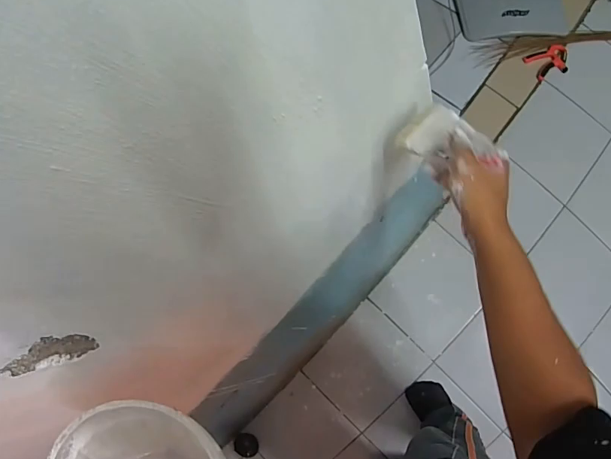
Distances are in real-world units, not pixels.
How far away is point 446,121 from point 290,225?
0.23m

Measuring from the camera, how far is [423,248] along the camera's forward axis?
1290 mm

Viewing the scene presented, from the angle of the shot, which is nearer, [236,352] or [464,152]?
[464,152]

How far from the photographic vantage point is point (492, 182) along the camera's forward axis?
0.41m

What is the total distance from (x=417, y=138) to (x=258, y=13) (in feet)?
0.95

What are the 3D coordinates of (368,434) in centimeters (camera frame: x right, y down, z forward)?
(18.9, 57.9, 122.0)

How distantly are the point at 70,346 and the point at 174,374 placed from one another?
0.819 ft

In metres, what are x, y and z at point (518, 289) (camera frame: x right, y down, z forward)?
(0.193, 0.050, 0.385)

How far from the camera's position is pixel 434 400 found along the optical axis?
118.2 centimetres

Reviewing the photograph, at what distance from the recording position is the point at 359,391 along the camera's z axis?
1275mm

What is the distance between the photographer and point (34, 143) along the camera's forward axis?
0.22 m

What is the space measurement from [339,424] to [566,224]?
86.3 centimetres

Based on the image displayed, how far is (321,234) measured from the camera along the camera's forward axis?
672 mm

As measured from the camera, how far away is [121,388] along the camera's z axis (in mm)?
497

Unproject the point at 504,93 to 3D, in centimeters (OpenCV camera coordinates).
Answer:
(61.3, -42.1, 128.2)

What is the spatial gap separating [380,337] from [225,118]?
1.04 metres

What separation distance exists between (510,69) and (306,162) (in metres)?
1.10

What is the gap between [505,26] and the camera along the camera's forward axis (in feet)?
4.17

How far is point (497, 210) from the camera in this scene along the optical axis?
0.41 meters

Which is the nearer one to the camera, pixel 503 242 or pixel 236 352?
pixel 503 242
